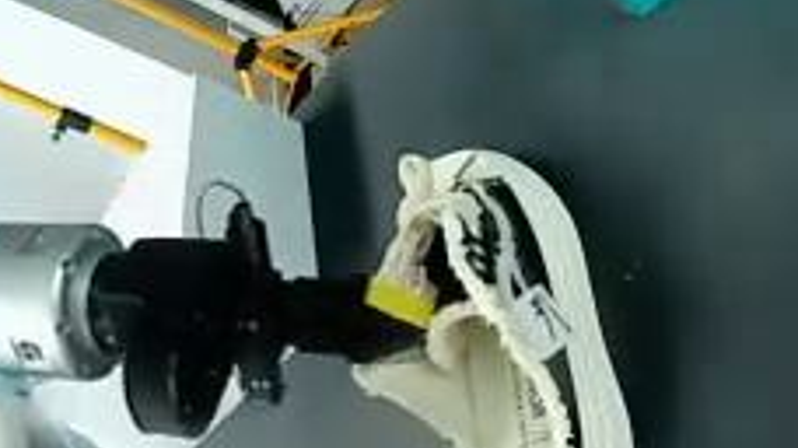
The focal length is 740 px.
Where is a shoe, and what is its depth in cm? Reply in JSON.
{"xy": [491, 299], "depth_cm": 34.6}
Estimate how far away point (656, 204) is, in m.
0.394
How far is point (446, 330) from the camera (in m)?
0.386
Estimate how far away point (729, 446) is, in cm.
31.6
